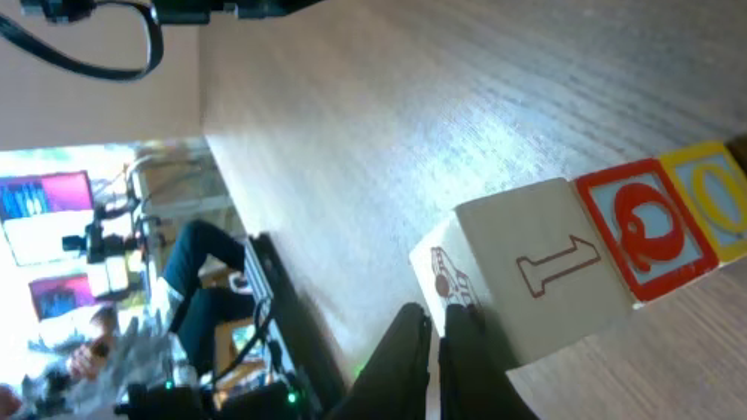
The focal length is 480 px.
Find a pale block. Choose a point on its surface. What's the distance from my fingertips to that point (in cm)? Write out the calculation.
Where the fingertips would meet: pixel (432, 327), depth ~ 9.5 cm
Pale block: pixel (512, 258), depth ~ 9.8 cm
Forward = object depth - fingertip depth = 9.8 - 9.5 = 0.3 cm
Right of the fingertips ~ 1.6 cm
Down from the fingertips ~ -1.3 cm
Distance = sqrt(forward**2 + right**2 + down**2) = sqrt(0.3**2 + 1.6**2 + (-1.3)**2) = 2.1 cm
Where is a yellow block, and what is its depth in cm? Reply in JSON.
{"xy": [710, 180], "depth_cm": 12.7}
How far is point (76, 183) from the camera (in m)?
2.044
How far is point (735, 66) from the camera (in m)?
0.132
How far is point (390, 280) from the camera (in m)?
0.310
